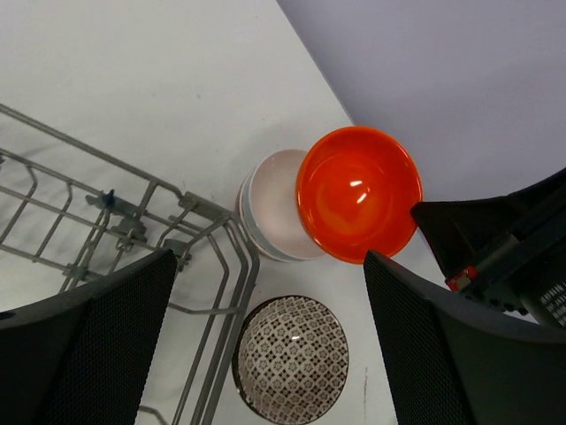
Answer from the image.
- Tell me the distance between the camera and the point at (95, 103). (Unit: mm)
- 370 millimetres
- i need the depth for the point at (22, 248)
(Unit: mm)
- 301 millimetres
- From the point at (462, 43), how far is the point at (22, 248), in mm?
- 525 millimetres
